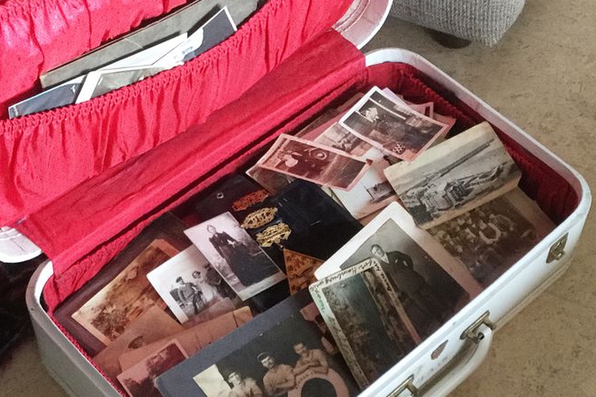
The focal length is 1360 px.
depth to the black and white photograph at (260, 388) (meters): 1.19
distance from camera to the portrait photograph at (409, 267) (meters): 1.27
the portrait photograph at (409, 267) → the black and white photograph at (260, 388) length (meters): 0.19
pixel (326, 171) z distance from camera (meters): 1.32
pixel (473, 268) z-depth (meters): 1.28
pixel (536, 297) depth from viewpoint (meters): 1.32
